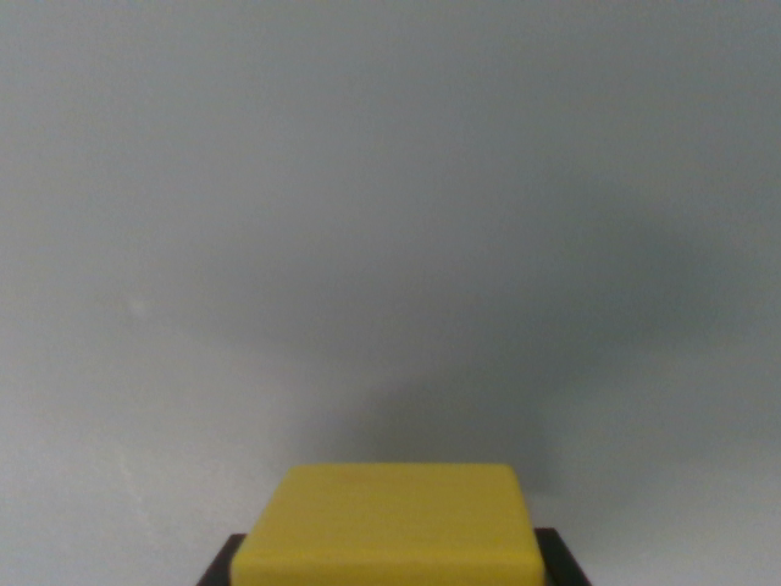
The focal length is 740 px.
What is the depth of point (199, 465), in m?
0.165
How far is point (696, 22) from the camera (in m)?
0.144
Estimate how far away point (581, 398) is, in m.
0.155
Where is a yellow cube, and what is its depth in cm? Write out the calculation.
Pixel: (339, 524)
Edge pixels: (256, 524), (531, 524)
Span in pixels = 531 - 256 = 275 px
Physical span ~ 4.3 cm
Depth = focal length * physical span / span in pixels = 740 * 4.3 / 275 = 11.6 cm
